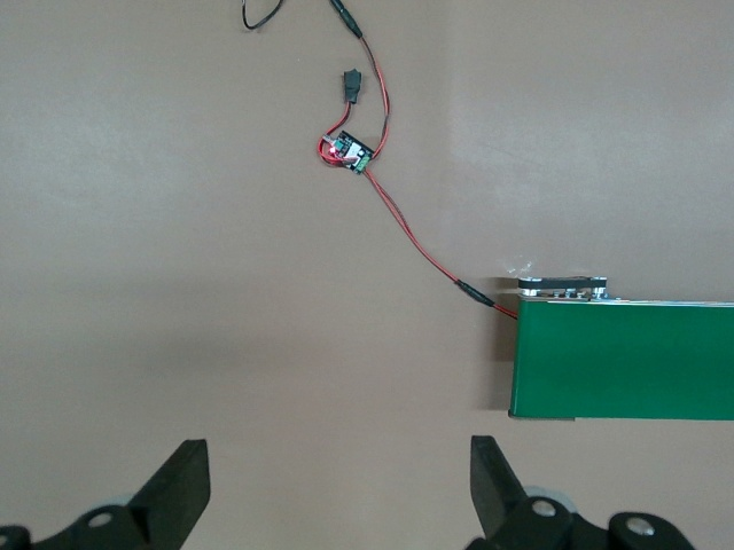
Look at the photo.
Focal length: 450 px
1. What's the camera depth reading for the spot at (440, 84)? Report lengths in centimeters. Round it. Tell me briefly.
56 cm, roughly.
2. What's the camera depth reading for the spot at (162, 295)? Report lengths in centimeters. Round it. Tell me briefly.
59 cm, roughly.
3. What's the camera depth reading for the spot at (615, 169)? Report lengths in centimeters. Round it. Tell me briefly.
58 cm, roughly.
